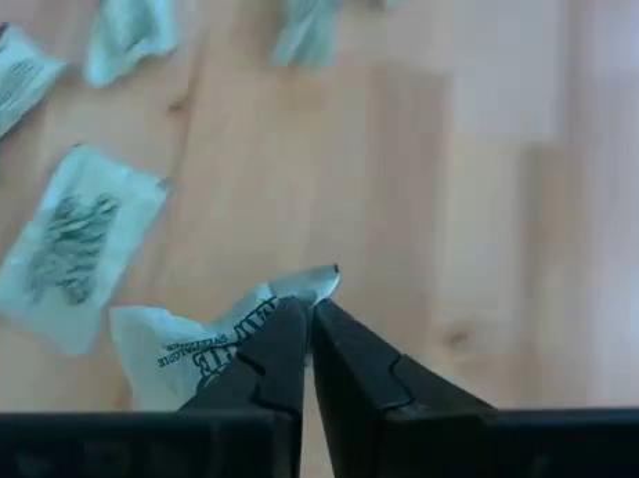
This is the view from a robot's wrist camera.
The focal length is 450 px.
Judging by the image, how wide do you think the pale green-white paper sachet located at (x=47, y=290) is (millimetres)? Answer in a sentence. Side to side, the width of the pale green-white paper sachet located at (x=47, y=290) is about 32 mm.
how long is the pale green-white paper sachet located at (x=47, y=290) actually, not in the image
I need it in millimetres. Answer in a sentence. The true length of the pale green-white paper sachet located at (x=47, y=290), not its pixel size, is 56 mm.
